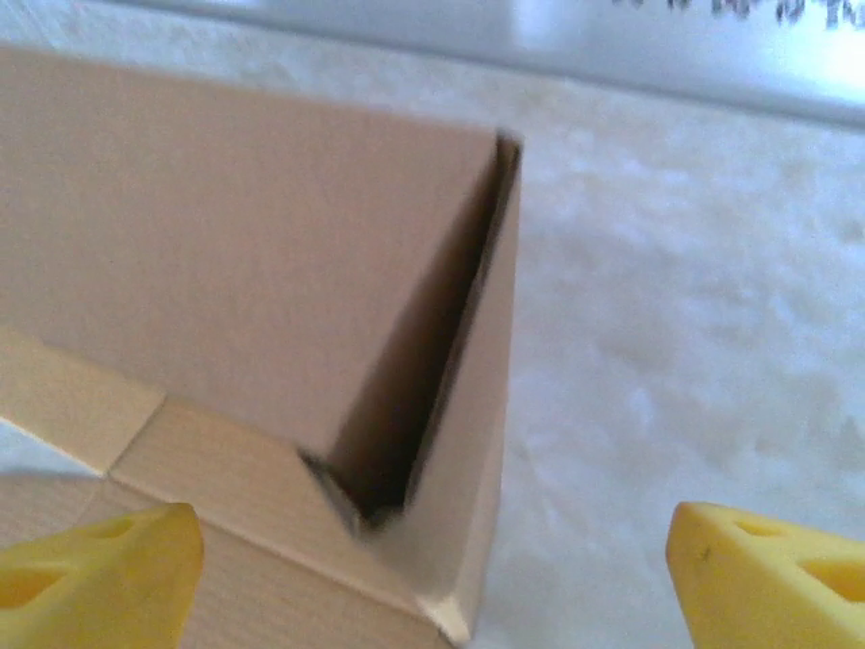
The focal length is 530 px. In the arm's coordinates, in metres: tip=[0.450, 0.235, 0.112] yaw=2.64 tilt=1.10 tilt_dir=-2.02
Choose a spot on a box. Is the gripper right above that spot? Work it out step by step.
Box: pixel (304, 425)
Going straight down, the gripper lands at: (460, 613)
Error right in the picture ≈ -0.007 m
Error up in the picture ≈ -0.005 m, after correcting for the viewing angle (in raw pixels, the point is above the landing spot)
Picture right, in the arm's axes = (cos(yaw), sin(yaw)) = (cos(2.64), sin(2.64)) = (-0.877, 0.481)
Picture up, in the arm's axes = (-sin(yaw), cos(yaw)) = (-0.481, -0.877)
Move = error right · picture right + error up · picture up = -0.007 · (-0.877, 0.481) + (-0.005) · (-0.481, -0.877) = (0.009, 0.001) m
Target = tip + move = (0.450, 0.235) + (0.009, 0.001) = (0.459, 0.236) m
Distance to move = √(0.009² + 0.001²) = 0.009 m
Lined up (within 0.02 m)? 0.009 < 0.02, so yes
